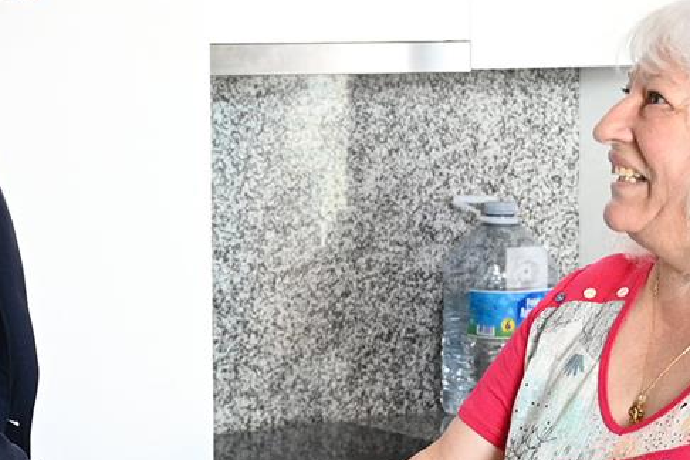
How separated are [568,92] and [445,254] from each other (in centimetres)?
38

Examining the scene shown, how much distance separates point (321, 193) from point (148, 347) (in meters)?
0.93

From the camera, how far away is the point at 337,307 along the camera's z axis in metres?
3.06

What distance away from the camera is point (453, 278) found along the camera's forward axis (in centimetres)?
312

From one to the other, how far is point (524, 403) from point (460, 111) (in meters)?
1.37

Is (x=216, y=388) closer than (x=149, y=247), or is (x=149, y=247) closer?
(x=149, y=247)

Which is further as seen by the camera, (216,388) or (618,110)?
(216,388)

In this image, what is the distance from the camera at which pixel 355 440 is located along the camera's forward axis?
2.91 metres

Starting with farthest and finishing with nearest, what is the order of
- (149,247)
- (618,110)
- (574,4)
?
1. (574,4)
2. (149,247)
3. (618,110)

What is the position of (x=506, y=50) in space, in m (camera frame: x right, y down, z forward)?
(0.25, -0.28, 2.78)

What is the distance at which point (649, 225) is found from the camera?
1746 millimetres

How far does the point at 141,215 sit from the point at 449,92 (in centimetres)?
111

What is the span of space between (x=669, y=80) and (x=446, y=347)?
4.73ft

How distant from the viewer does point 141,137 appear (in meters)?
2.12

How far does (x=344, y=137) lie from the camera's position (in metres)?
3.05

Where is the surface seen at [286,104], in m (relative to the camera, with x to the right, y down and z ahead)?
(-0.10, -0.21, 3.00)

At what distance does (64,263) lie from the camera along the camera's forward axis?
2079 millimetres

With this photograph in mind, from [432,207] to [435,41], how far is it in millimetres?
503

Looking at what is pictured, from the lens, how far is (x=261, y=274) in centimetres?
299

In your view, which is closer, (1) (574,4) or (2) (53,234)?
(2) (53,234)

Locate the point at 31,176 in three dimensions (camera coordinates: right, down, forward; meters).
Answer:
(-0.35, -0.06, 2.04)

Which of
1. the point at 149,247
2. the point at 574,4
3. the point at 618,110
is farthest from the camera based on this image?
the point at 574,4

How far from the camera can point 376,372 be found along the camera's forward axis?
311cm
